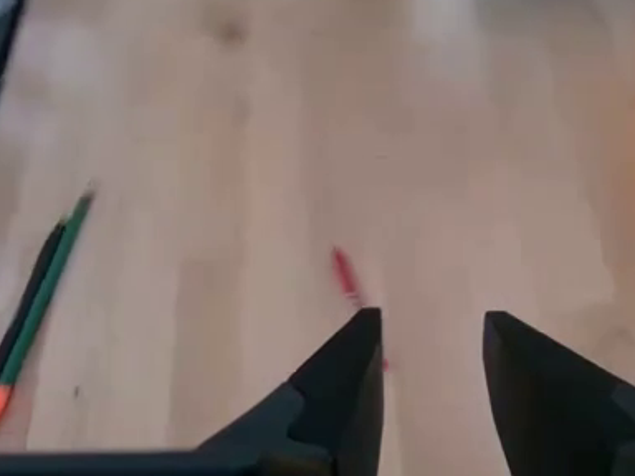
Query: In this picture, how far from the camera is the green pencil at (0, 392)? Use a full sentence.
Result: The distance between the lens and the green pencil is 34.5cm.
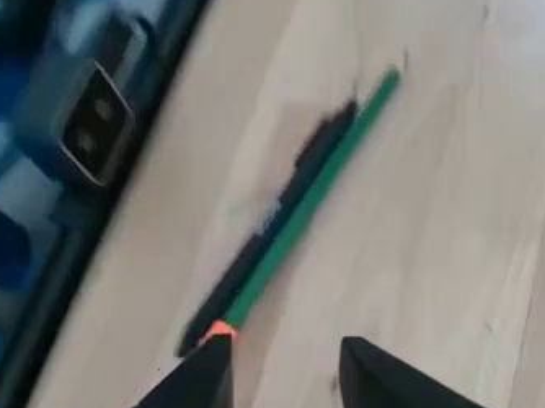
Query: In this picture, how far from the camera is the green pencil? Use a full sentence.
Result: The distance between the lens and the green pencil is 25.1cm.
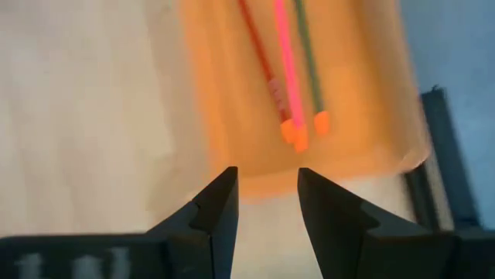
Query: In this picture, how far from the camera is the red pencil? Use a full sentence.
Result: The distance between the lens and the red pencil is 28.2cm.
